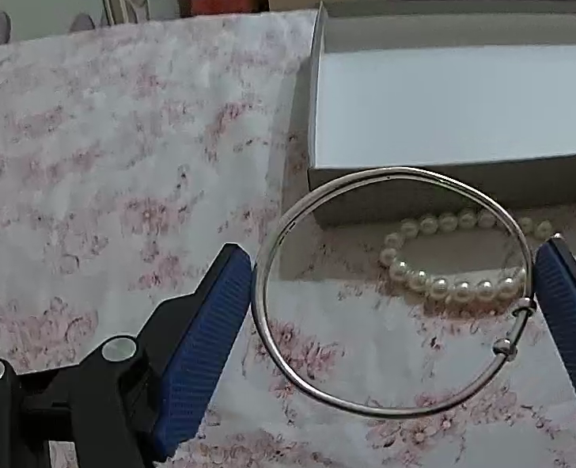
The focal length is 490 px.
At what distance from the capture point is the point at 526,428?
0.499ft

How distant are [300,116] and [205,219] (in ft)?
0.327

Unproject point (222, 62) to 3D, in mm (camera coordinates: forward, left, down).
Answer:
(372, 55, -133)

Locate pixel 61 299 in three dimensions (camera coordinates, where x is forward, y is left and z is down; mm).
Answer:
(223, 113, 37)

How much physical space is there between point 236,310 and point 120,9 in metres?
1.643

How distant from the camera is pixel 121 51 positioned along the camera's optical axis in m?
0.417

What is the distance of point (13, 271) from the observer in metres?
0.239

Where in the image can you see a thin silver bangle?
[388, 413]

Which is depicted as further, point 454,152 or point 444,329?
point 454,152

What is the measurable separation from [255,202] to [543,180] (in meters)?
0.144

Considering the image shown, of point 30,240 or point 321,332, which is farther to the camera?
point 30,240

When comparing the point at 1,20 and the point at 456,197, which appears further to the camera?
the point at 1,20

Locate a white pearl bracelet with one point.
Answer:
(452,283)

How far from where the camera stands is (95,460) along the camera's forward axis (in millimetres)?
62

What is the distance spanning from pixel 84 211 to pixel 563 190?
0.845 feet

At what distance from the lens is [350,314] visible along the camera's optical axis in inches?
7.90

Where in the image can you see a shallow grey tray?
(479, 177)

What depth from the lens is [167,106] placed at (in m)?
0.335

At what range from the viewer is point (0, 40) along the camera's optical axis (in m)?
0.944

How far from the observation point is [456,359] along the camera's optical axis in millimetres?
177
